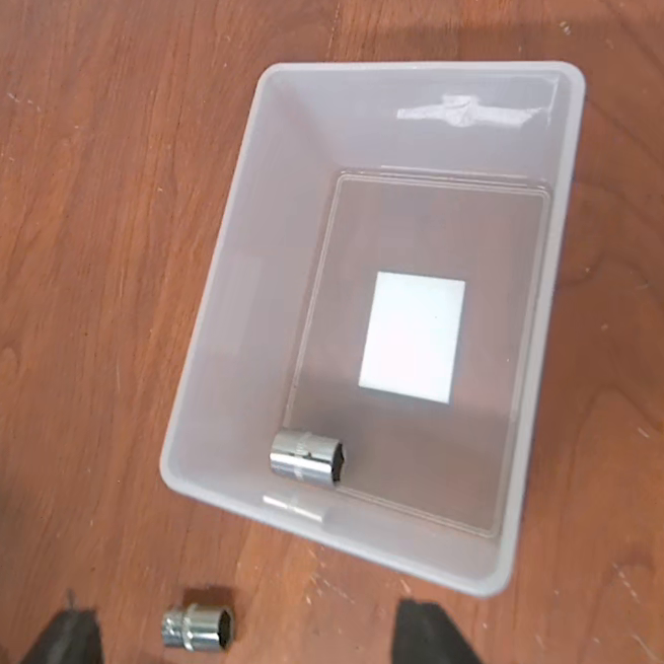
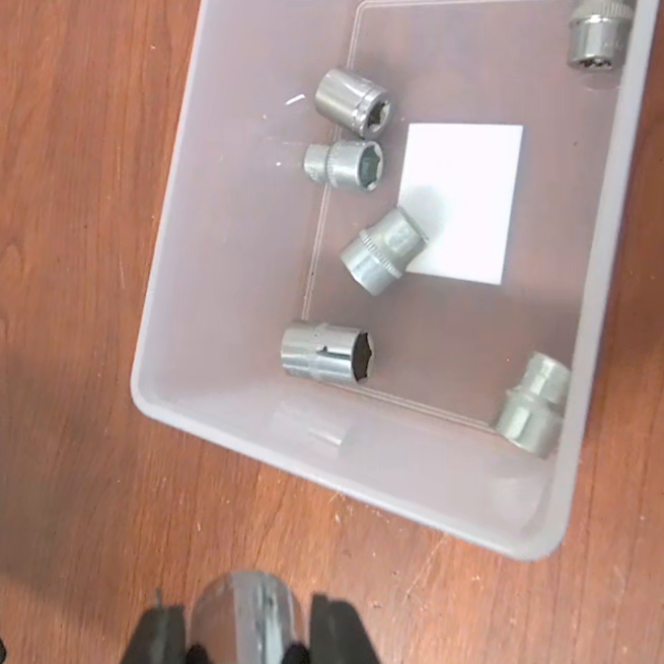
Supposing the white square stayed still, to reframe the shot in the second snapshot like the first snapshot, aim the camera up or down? up
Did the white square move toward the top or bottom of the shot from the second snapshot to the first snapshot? bottom
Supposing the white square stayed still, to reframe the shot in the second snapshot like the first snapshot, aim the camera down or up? up
